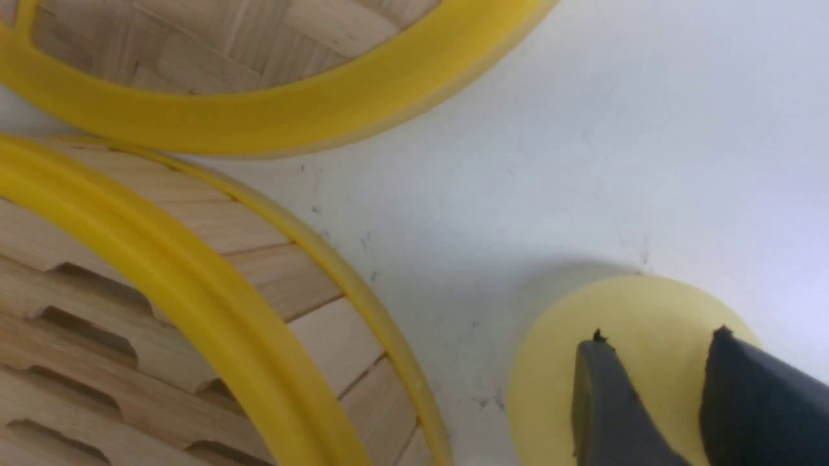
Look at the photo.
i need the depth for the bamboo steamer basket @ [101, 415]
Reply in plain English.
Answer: Approximately 5.9 inches.
